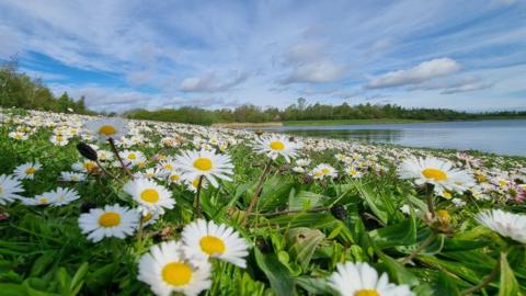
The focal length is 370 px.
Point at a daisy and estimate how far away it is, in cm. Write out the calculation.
Location: (436, 174)
Edge pixels: (400, 166), (473, 183)
Size in the image = sqrt((473 - 400)^2 + (183 - 166)^2) = 75 px
Real size ≈ 2.5 cm
Depth = focal length * real size / size in the image = 370 * 2.5 / 75 = 12.3 cm
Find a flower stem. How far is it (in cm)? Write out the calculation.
Location: (256, 193)
Edge pixels: (242, 226), (271, 158)
Size in the image = sqrt((271 - 242)^2 + (226 - 158)^2) = 74 px
Real size ≈ 2.9 cm
Depth = focal length * real size / size in the image = 370 * 2.9 / 74 = 14.5 cm
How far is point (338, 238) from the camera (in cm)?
14.4
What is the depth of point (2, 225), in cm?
13.3
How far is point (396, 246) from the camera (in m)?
0.133
